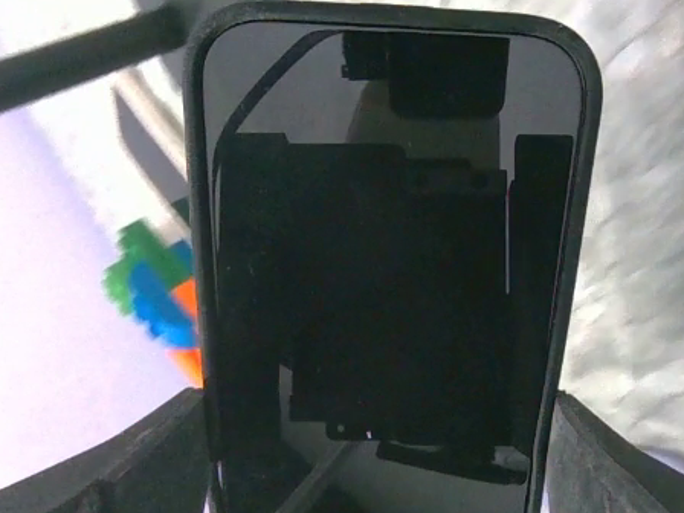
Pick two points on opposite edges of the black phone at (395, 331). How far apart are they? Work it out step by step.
Physical span ~ 7.2 cm
Edge pixels: (201, 323), (564, 339)
Apparent span = sqrt((564 - 201)**2 + (339 - 323)**2) = 363 px
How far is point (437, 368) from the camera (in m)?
0.13
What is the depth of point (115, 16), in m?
0.37
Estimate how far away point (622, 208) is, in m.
0.18
